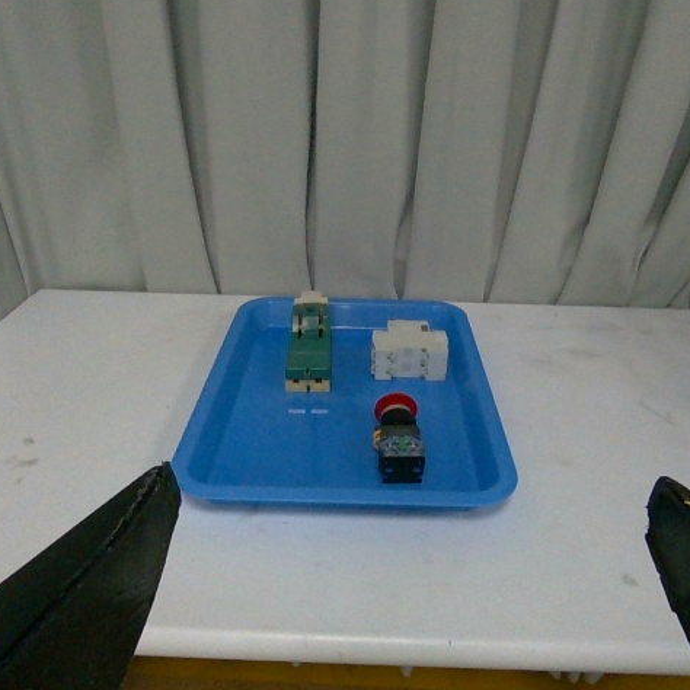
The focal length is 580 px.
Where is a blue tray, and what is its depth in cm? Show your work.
Position in the image: (267, 457)
Opposite edges: (200, 399), (495, 406)
Size in the image = sqrt((495 - 200)^2 + (406 - 399)^2) = 295 px
Actual size ≈ 25.8 cm
Distance from the camera = focal length * actual size / size in the image = 580 * 25.8 / 295 = 50.7 cm
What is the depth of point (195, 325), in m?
0.689
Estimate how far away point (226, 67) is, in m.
0.595
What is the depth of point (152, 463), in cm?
48.7
